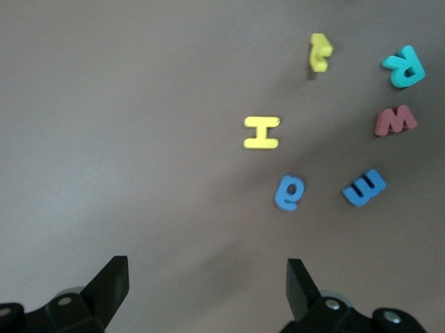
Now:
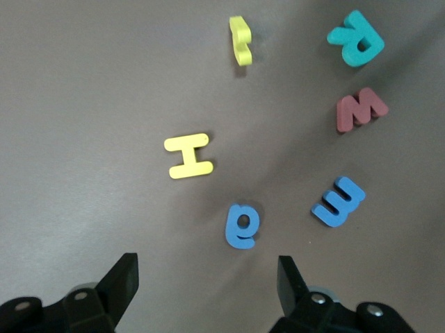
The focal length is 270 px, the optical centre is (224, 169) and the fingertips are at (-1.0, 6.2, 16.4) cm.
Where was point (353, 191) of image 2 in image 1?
[377, 181]
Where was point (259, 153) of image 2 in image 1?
[313, 140]
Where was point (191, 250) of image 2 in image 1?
[246, 204]
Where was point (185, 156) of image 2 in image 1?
[259, 132]
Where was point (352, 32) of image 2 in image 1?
[403, 61]
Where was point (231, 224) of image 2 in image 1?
[282, 190]
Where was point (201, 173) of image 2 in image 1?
[268, 147]
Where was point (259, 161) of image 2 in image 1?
[311, 146]
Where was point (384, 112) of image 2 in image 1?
[413, 126]
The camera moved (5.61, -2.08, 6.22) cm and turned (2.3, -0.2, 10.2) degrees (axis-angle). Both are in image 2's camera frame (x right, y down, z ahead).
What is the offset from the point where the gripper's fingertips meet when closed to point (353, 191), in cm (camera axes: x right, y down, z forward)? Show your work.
In image 1: (377, 181)
Lens distortion: small
With the camera's turn undone = (377, 181) rotated by (-2.3, 0.2, -10.2) degrees = (379, 164)
Shift in y = 164 - 191 = -27 px
Pixels from centre = 164 - 169 = -5 px
Depth = (focal length * move down - pixels from centre * move ahead) / shift = (270 * (-2.08) - (-5) * 6.22) / (-27) = (-561.6 - (-31.1)) / (-27) = -530.5 / (-27) = 19.6 cm
Right of the camera = (x - centre x) * depth / focal length = (353 - 224) * 19.6 / 270 = 9.4 cm
Down from the camera = (y - centre y) * depth / focal length = (191 - 169) * 19.6 / 270 = 1.6 cm
Offset = (right, down, depth) - fingertips = (9.4, 1.6, 19.6) - (-1.0, 6.2, 16.4) = (10.4, -4.6, 3.2) cm
If I closed now, would that point be between the fingertips? no
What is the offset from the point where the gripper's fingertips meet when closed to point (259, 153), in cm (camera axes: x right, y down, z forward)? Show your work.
In image 1: (313, 140)
Lens distortion: small
With the camera's turn undone = (313, 140) rotated by (-2.3, 0.2, -10.2) degrees = (308, 136)
Shift in x = 308 - 259 = 49 px
Pixels from centre = 308 - 224 = 84 px
Depth = (focal length * move right - pixels from centre * move ahead) / shift = (270 * 5.61 - 84 * 6.22) / 49 = (1514.7 - 522.48) / 49 = 992.22 / 49 = 20.2 cm
Right of the camera = (x - centre x) * depth / focal length = (259 - 224) * 20.2 / 270 = 2.6 cm
Down from the camera = (y - centre y) * depth / focal length = (153 - 169) * 20.2 / 270 = -1.2 cm
Offset = (right, down, depth) - fingertips = (2.6, -1.2, 20.2) - (-1.0, 6.2, 16.4) = (3.6, -7.4, 3.8) cm
If I closed now, would that point be between the fingertips? no
